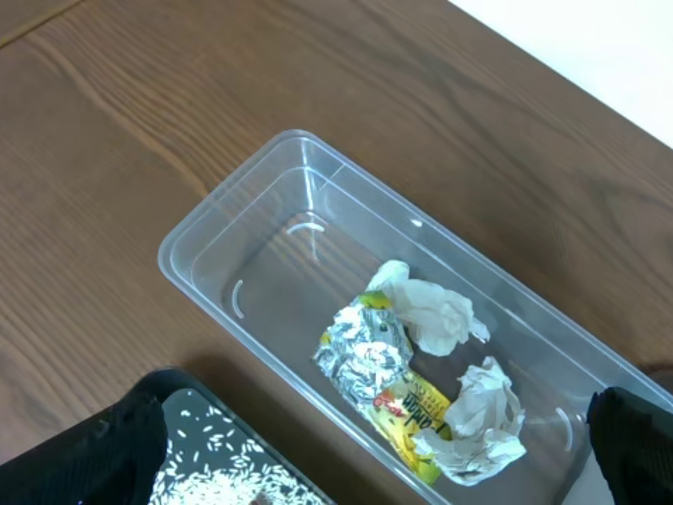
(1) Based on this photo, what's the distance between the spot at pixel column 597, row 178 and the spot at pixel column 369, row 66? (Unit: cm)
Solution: 25.5 cm
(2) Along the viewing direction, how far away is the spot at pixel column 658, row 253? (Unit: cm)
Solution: 39.3 cm
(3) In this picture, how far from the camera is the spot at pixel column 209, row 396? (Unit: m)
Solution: 0.337 m
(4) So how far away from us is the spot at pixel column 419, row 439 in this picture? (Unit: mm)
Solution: 302 mm
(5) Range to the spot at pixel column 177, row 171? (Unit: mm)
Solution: 414 mm
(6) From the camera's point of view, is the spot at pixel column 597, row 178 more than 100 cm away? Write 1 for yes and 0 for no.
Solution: 0
